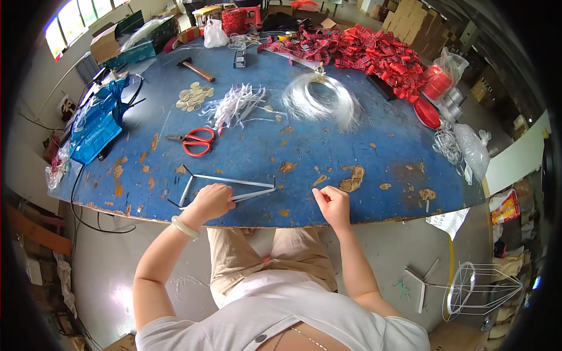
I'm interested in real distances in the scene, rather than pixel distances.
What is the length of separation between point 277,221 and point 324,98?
1.394 ft

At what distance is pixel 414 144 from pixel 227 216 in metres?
0.690

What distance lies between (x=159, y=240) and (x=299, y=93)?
1.842 ft

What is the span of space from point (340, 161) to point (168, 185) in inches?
18.88

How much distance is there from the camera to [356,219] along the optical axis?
43.5 centimetres

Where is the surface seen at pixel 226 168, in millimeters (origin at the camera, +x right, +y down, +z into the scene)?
(-141, -27, 451)

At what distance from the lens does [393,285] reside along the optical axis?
964 millimetres

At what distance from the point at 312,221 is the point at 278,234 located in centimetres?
22.1

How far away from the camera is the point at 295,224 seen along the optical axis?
1.374ft

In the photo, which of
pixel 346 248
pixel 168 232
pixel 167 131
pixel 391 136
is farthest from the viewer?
pixel 391 136

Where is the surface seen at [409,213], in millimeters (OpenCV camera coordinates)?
(399, 106, 447)

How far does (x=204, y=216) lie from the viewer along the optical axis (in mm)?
301

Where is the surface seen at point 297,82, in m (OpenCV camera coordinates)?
(0.058, -0.350, 0.582)

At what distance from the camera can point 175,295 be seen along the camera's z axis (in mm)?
810

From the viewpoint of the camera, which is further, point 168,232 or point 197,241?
point 197,241

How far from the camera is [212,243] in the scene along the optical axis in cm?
57.5

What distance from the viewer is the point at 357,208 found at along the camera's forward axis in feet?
1.456

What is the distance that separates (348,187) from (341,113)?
9.72 inches

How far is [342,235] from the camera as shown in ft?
1.247

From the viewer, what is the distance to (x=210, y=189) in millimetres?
344

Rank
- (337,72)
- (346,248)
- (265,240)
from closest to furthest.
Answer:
(346,248)
(337,72)
(265,240)

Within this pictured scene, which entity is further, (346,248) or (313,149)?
(313,149)
